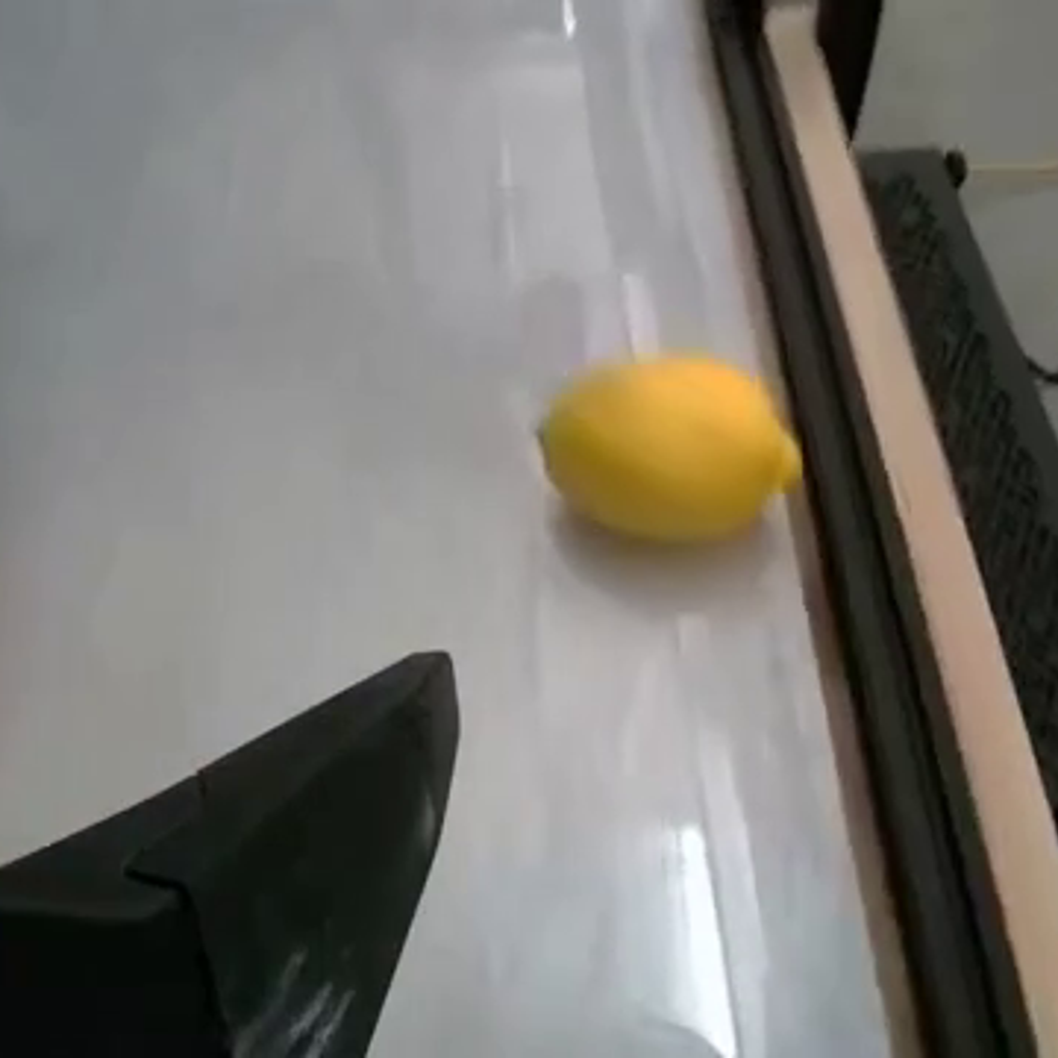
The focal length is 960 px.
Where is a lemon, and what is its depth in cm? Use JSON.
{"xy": [671, 454], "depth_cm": 24.8}
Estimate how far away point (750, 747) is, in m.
0.252
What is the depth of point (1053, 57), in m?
1.864
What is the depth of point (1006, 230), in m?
1.606
